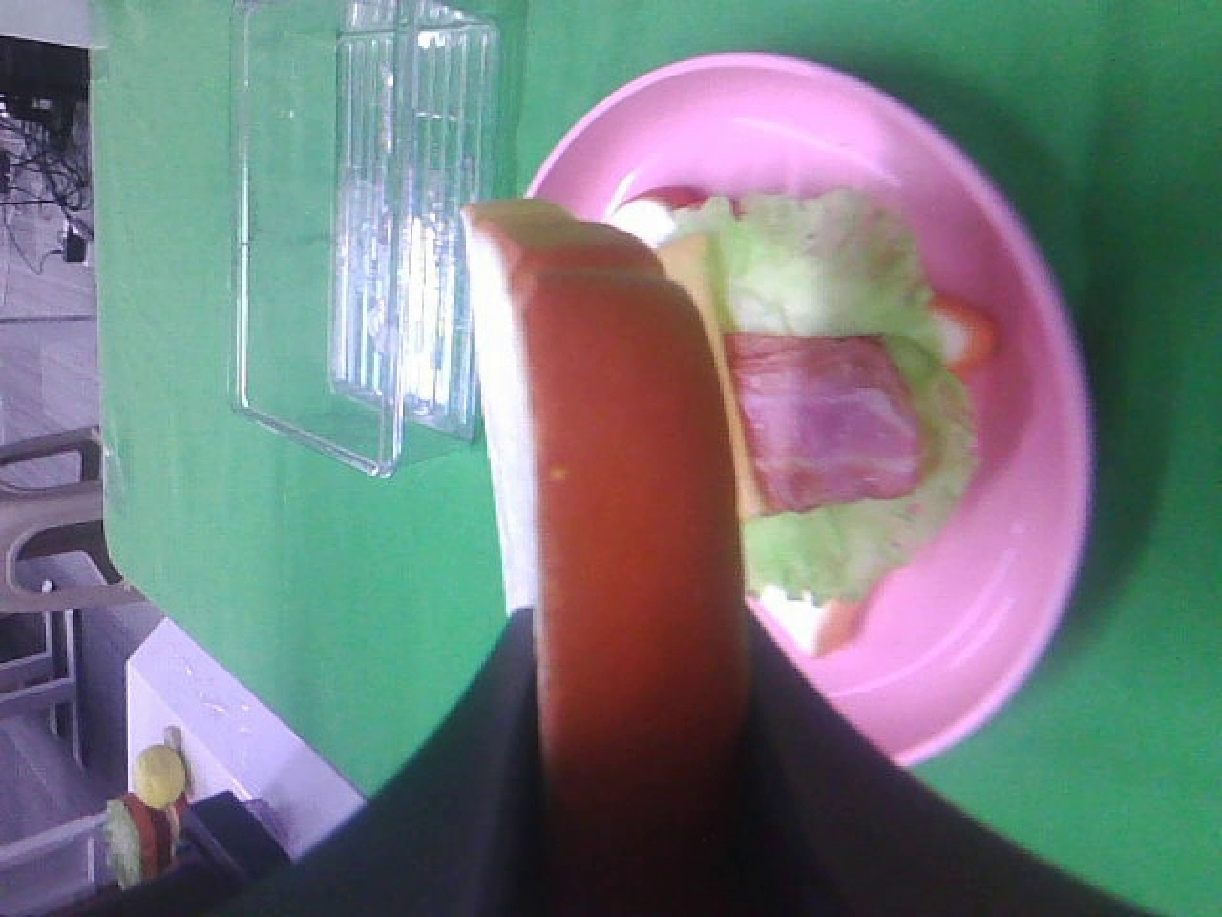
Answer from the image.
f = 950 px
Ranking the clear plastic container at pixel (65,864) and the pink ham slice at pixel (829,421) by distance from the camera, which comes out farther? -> The clear plastic container is further away.
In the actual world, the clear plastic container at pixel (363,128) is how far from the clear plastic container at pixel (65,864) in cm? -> About 152.5 centimetres, straight-line.
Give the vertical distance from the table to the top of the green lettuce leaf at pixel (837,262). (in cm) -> It reaches 3.0 centimetres.
